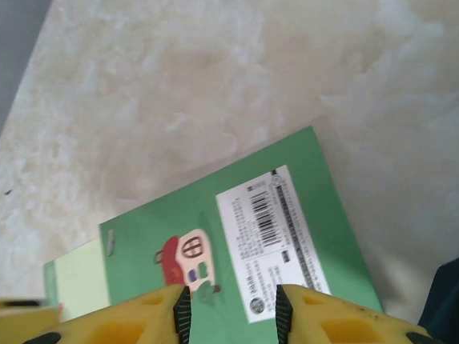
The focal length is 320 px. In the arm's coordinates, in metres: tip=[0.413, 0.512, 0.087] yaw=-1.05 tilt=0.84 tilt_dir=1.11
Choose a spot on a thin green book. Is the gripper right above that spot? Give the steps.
Thin green book: at (262, 223)
Where the gripper would land: (295, 284)
Offset right in the image ~ -0.015 m
Offset up in the image ~ 0.027 m
Image right, in the arm's axes = (cos(yaw), sin(yaw)) = (cos(-1.05), sin(-1.05)) = (0.498, -0.867)
Image up, in the arm's axes = (-sin(yaw), cos(yaw)) = (0.867, 0.498)
Move = offset right * image right + offset up * image up = -0.015 * (0.498, -0.867) + 0.027 * (0.867, 0.498) = (0.016, 0.026) m
Target = tip + move = (0.413, 0.512) + (0.016, 0.026) = (0.429, 0.538) m
Distance to move = sqrt(0.016**2 + 0.026**2) = 0.031 m
Lined up (within 0.02 m)? 0.031 >= 0.02, so no
